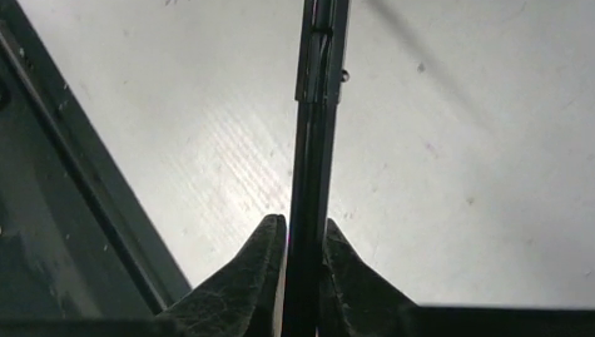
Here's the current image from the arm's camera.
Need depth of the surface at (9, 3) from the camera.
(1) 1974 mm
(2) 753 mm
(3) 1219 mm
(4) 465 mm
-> (4) 465 mm
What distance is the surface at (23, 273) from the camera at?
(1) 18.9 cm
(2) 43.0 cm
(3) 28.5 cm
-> (2) 43.0 cm
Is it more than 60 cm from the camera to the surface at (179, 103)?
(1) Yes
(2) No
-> (2) No
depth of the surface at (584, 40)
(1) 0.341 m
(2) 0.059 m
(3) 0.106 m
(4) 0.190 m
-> (1) 0.341 m
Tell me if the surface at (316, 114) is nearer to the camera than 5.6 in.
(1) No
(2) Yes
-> (2) Yes
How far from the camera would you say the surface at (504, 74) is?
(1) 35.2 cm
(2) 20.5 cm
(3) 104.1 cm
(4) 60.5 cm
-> (1) 35.2 cm
